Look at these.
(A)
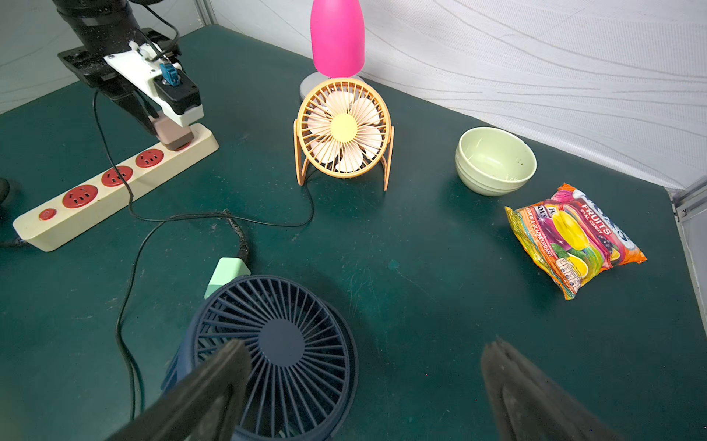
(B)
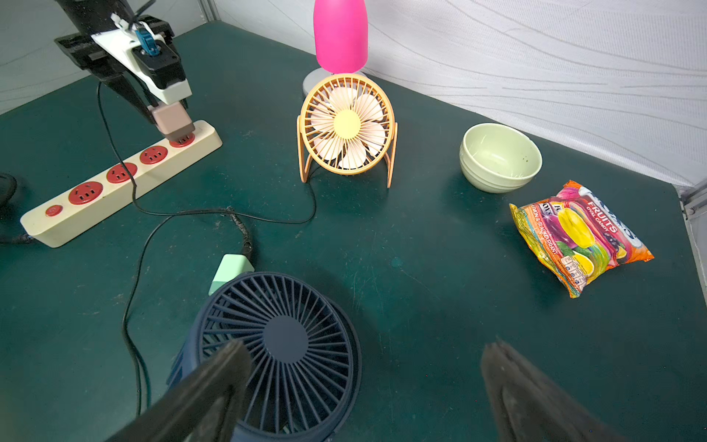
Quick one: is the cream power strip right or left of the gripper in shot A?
Left.
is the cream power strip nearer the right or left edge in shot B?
Left.
